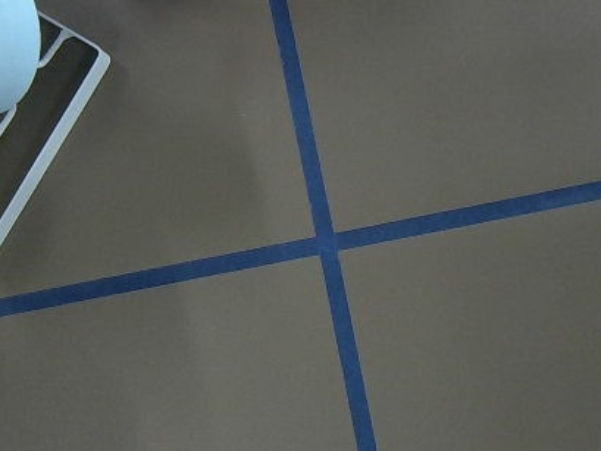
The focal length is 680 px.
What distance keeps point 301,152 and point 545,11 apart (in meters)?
0.154

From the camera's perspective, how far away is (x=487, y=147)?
0.365m

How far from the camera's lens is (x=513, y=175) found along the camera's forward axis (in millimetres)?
363

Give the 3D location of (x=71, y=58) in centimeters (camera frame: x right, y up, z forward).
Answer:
(-12.7, 9.3, 38.2)

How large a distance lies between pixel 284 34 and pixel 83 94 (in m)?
0.115

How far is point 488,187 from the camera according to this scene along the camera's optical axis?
0.364 m

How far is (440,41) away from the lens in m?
0.370

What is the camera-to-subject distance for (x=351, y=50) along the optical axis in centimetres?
37.3

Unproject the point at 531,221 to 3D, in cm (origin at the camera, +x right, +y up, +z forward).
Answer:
(12.3, 0.2, 36.1)

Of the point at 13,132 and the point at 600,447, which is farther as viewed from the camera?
the point at 13,132

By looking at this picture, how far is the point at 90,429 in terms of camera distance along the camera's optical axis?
0.374 metres

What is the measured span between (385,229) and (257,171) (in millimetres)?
77

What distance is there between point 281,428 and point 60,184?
0.179 meters

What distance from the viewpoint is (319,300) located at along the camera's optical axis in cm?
36.8

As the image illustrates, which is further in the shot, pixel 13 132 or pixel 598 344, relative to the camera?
pixel 13 132

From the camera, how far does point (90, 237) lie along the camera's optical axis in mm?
380

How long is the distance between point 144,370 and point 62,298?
60 mm

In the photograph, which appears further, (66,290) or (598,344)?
(66,290)

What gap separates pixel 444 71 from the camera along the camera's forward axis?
369 millimetres

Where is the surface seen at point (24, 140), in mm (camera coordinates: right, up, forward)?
(-152, 47, 383)

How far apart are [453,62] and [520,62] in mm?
37
